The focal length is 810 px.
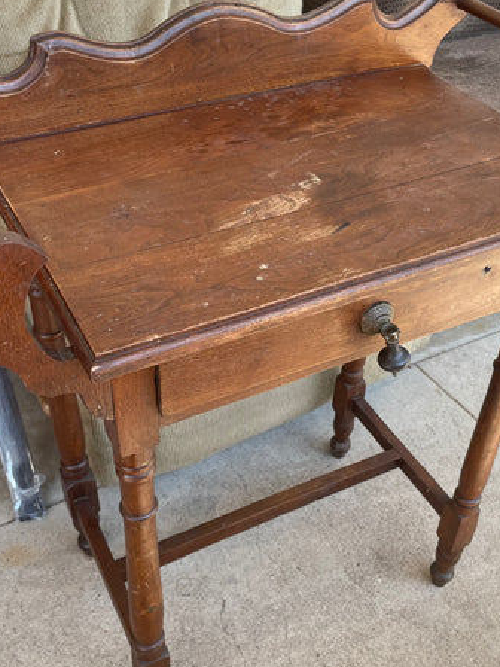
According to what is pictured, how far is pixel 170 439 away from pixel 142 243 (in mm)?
695

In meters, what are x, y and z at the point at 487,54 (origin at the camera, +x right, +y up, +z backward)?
(0.65, 0.76, -2.19)

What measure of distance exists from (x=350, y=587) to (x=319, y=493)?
21 cm

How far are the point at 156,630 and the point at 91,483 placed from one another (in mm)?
360

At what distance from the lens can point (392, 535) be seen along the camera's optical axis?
1.57 m

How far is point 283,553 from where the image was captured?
5.03 feet

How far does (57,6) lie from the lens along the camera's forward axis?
4.69 feet

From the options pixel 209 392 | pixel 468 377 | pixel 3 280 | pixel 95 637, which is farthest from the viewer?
pixel 468 377

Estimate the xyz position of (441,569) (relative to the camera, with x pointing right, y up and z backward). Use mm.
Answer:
(348, -429, -1459)

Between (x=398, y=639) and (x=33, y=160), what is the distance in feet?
3.26

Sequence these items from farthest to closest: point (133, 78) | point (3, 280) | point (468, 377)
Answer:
point (468, 377) > point (133, 78) > point (3, 280)

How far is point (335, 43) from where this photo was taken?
1.23 metres

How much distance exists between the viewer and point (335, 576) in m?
1.50

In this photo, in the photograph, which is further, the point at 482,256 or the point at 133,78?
the point at 133,78

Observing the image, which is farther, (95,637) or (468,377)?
(468,377)

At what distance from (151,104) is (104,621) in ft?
2.86

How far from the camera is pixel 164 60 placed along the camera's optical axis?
44.2 inches

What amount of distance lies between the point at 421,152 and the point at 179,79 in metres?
0.36

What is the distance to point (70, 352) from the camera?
0.86 m

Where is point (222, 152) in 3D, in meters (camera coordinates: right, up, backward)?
(-0.04, 0.24, -1.06)

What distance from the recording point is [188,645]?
54.5 inches

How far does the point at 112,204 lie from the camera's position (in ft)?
3.14

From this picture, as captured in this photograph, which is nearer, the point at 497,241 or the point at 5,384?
the point at 497,241
